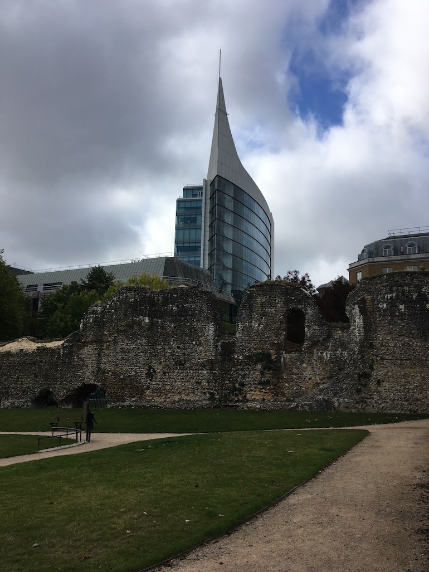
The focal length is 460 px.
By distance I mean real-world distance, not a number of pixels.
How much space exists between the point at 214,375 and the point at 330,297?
1505cm

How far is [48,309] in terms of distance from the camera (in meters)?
52.6

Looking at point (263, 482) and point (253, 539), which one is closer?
point (253, 539)

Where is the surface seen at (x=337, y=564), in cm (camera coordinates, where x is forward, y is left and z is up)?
(634, -171, -387)

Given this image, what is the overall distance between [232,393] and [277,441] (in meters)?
10.7

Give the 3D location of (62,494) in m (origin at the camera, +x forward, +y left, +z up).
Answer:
(9.38, 3.13, -4.29)

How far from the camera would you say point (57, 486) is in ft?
32.9

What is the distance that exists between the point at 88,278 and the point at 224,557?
49.2 metres

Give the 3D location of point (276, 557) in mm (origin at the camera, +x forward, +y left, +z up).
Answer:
(6613, -891, -3936)

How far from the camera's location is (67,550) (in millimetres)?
6852

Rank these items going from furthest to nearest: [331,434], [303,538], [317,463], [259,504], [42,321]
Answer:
[42,321]
[331,434]
[317,463]
[259,504]
[303,538]

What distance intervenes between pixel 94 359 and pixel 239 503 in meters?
21.3

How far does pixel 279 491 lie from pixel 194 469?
2.54m

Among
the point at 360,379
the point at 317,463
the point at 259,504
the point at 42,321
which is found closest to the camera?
the point at 259,504

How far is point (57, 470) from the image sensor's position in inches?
456

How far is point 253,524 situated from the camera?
25.8 feet

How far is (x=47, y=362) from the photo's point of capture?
2967 centimetres

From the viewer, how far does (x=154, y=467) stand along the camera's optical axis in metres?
11.5

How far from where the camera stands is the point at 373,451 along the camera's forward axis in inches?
517

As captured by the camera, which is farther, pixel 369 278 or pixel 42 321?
pixel 42 321

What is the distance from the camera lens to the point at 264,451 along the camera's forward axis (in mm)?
12906

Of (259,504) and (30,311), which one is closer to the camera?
(259,504)

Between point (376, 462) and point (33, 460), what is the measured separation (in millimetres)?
9491
